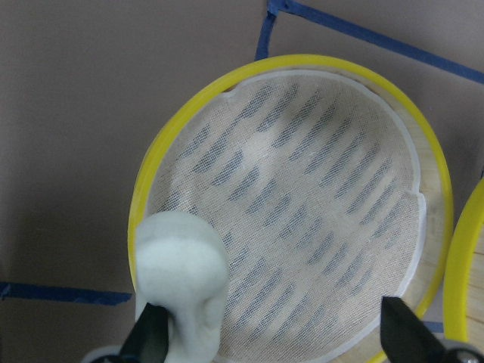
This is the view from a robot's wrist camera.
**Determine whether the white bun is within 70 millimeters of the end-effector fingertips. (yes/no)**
yes

